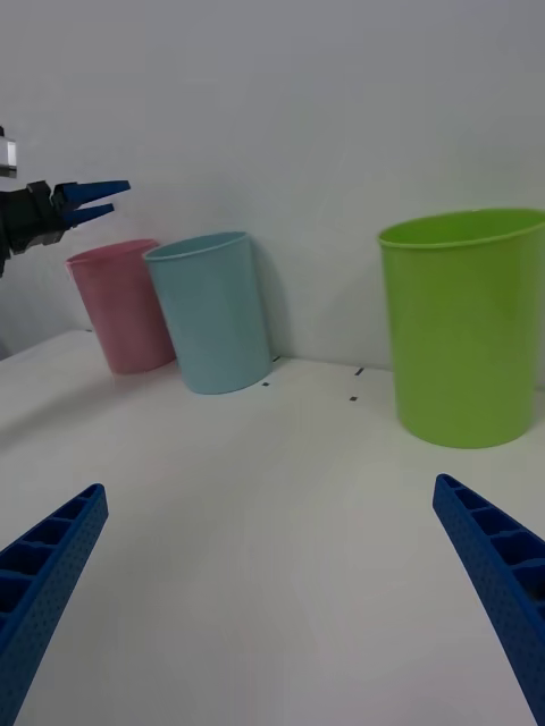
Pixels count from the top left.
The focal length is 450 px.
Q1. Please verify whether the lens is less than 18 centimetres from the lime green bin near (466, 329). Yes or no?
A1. No

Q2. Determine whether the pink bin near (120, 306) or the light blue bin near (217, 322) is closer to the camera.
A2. The light blue bin

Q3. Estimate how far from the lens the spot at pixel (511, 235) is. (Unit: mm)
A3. About 349 millimetres

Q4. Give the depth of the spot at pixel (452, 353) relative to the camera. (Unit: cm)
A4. About 41.8 centimetres

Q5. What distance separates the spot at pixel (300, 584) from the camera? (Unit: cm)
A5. About 37.1 centimetres

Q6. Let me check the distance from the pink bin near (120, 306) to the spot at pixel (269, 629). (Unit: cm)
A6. About 55.6 centimetres

